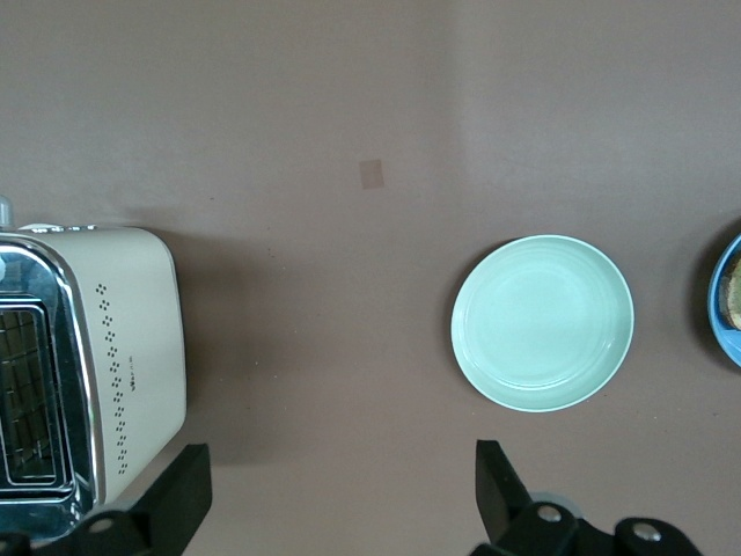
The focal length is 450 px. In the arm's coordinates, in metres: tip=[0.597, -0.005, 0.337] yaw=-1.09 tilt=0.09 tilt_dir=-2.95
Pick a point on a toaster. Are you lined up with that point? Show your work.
Toaster: pixel (94, 359)
Where the gripper would land: (372, 286)
Offset right in the picture ≈ -0.211 m
Offset up in the picture ≈ -0.023 m
Picture right, in the arm's axes = (cos(yaw), sin(yaw)) = (cos(-1.09), sin(-1.09)) = (0.462, -0.887)
Picture up, in the arm's axes = (-sin(yaw), cos(yaw)) = (0.887, 0.462)
Move = offset right × picture right + offset up × picture up = -0.211 × (0.462, -0.887) + (-0.023) × (0.887, 0.462) = (-0.118, 0.177) m
Goal = tip + move = (0.597, -0.005) + (-0.118, 0.177) = (0.479, 0.172) m
Length of the move = √((-0.118)² + 0.177²) = 0.213 m
Lined up (within 0.02 m)? 0.213 ≥ 0.02, so no
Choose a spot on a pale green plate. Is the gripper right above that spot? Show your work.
Pale green plate: pixel (541, 329)
Where the gripper would land: (372, 286)
Offset right in the picture ≈ 0.188 m
Offset up in the picture ≈ -0.051 m
Picture right, in the arm's axes = (cos(yaw), sin(yaw)) = (cos(-1.09), sin(-1.09)) = (0.462, -0.887)
Picture up, in the arm's axes = (-sin(yaw), cos(yaw)) = (0.887, 0.462)
Move = offset right × picture right + offset up × picture up = 0.188 × (0.462, -0.887) + (-0.051) × (0.887, 0.462) = (0.042, -0.190) m
Goal = tip + move = (0.597, -0.005) + (0.042, -0.190) = (0.639, -0.195) m
Length of the move = √(0.042² + (-0.190)²) = 0.195 m
Lined up (within 0.02 m)? 0.195 ≥ 0.02, so no
